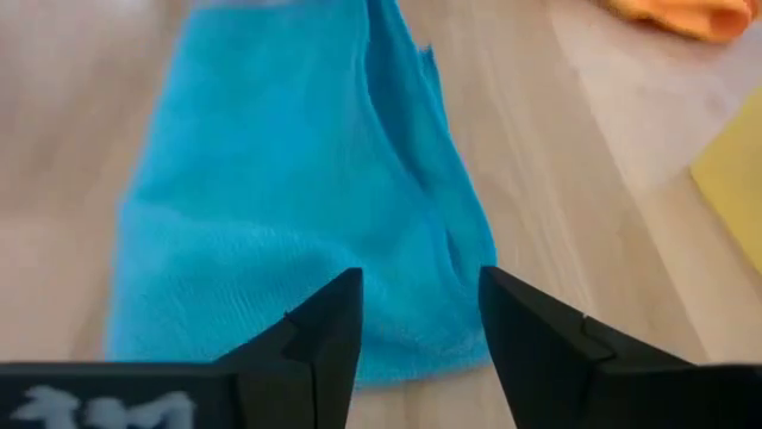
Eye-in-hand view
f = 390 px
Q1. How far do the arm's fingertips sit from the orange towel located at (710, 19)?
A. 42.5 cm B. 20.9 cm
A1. A.

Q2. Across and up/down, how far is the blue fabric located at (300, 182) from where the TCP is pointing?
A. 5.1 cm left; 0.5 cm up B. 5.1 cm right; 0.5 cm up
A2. A.

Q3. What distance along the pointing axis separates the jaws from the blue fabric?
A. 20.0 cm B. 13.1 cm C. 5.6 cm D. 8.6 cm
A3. D.

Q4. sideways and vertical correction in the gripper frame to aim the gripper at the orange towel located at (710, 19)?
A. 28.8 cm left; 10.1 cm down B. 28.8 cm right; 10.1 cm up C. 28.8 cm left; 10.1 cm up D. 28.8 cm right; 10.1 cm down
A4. B.

